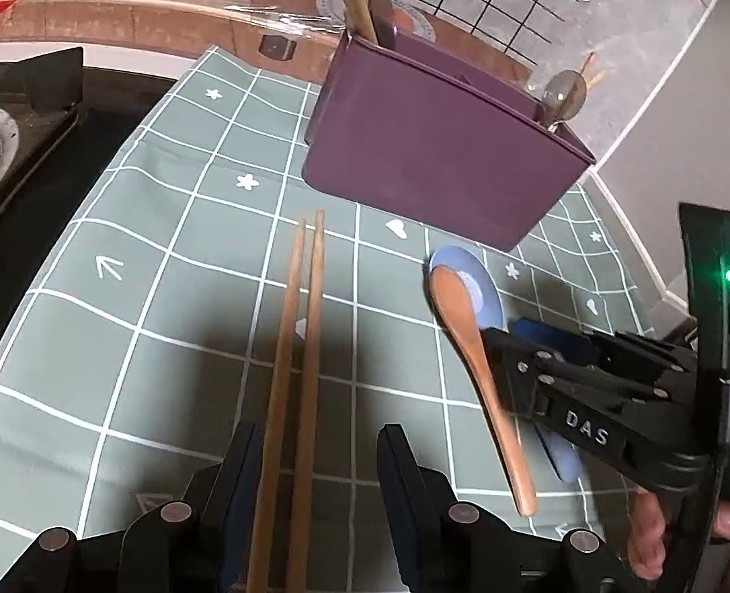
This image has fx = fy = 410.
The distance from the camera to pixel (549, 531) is 0.177 m.
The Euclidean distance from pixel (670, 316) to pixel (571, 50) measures 0.288 m.
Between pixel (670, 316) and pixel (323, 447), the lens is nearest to pixel (323, 447).
